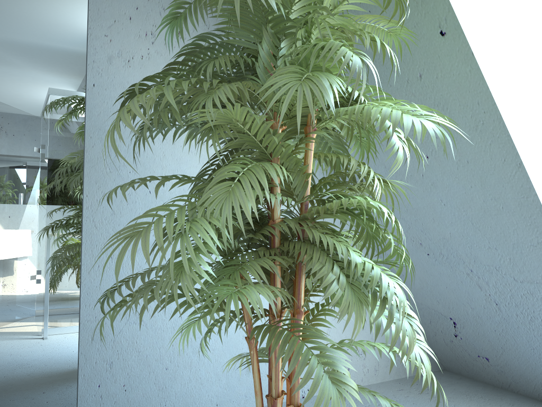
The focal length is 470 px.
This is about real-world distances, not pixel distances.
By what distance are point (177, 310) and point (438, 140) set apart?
1333mm

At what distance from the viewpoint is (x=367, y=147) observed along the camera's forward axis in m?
1.55

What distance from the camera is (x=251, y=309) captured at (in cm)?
130

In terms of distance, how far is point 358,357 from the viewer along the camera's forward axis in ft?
8.96

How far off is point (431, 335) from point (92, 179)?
2195 mm

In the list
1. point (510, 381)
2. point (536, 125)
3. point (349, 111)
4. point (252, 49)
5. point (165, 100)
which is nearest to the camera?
point (349, 111)

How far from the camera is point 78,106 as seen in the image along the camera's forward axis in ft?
6.75

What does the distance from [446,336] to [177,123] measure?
199 cm

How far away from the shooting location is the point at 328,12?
1.02 m

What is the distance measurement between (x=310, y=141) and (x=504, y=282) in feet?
4.78

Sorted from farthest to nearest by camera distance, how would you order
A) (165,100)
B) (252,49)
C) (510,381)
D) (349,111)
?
1. (510,381)
2. (252,49)
3. (165,100)
4. (349,111)

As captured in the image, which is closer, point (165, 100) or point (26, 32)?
point (165, 100)

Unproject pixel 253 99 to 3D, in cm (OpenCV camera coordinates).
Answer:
(-5, -27, 120)

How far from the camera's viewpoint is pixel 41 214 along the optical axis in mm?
1965

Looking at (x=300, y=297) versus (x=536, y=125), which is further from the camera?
(x=536, y=125)

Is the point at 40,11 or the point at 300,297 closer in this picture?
the point at 300,297

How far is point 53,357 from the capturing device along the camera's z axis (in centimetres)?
196

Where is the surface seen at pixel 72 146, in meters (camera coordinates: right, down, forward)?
(-0.86, -0.25, 2.04)

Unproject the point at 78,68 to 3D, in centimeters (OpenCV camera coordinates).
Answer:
(-85, -59, 206)

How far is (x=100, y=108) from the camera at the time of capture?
82.1 inches

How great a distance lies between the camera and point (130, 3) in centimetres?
217

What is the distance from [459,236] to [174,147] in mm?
1419

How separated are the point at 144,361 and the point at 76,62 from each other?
4.47 feet
